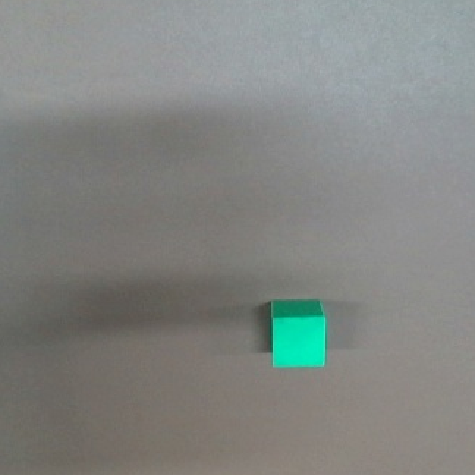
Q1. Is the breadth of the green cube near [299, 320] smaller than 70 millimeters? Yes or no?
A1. yes

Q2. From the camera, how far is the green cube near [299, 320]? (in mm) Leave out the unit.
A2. 372

